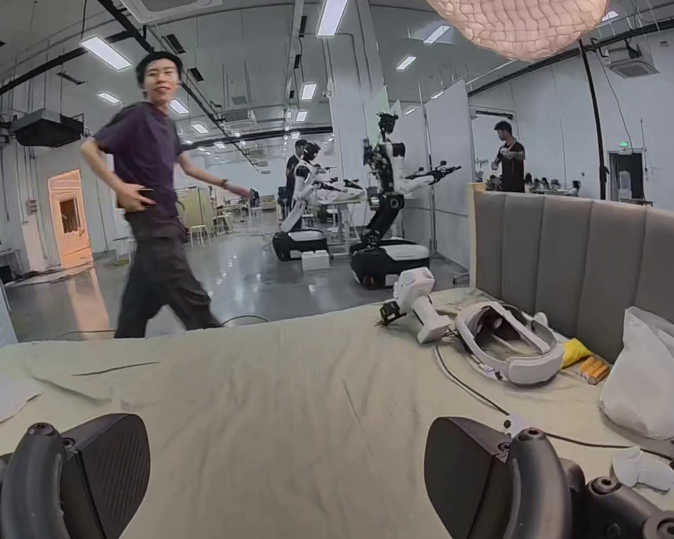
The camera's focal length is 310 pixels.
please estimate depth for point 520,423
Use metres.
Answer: 0.40 metres
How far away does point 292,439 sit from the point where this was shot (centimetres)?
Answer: 47 centimetres
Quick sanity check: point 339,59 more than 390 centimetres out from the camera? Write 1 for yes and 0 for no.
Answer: 1
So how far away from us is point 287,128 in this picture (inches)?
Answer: 268 inches
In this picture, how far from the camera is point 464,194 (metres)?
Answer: 2.71 metres
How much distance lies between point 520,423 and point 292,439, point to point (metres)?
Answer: 0.37 metres
